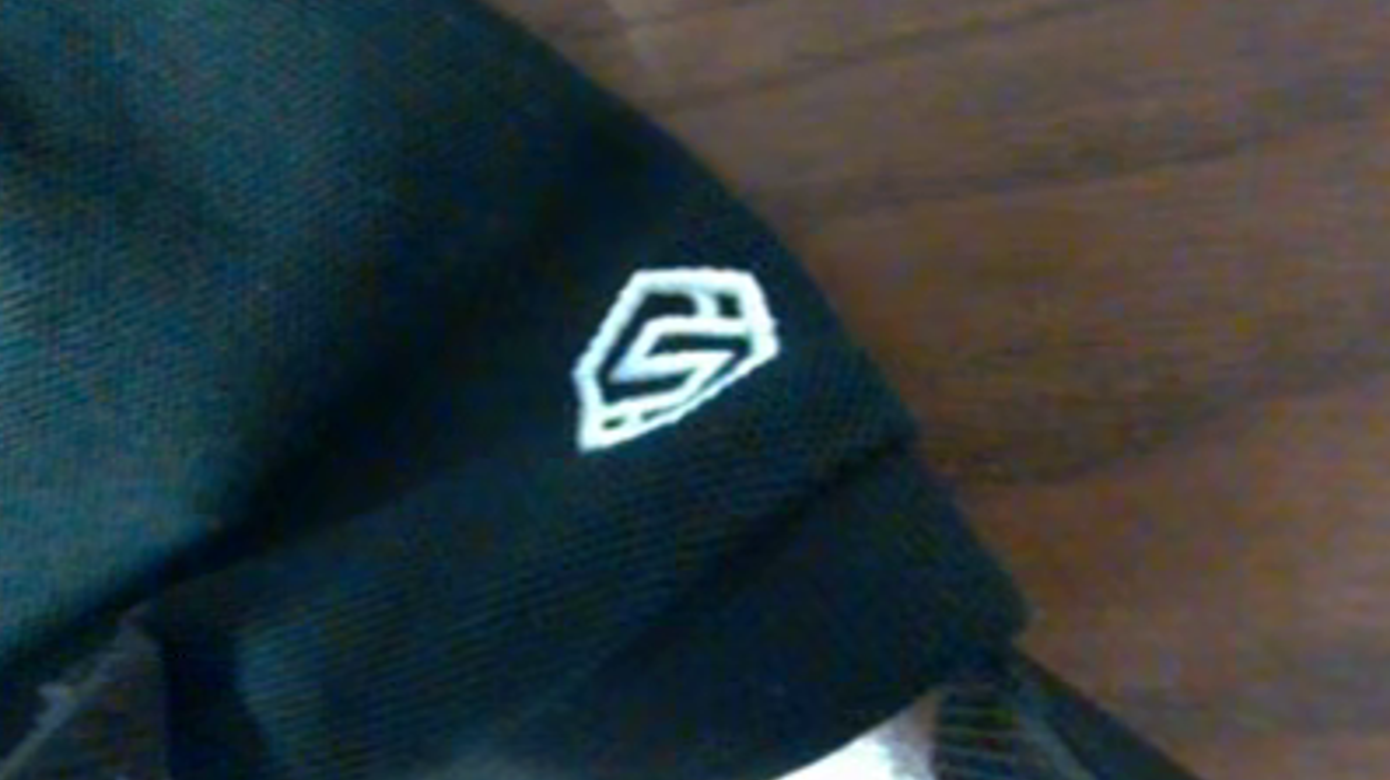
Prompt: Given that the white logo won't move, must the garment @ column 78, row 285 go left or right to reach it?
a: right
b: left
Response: a

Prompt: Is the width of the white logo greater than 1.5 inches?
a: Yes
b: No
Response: b

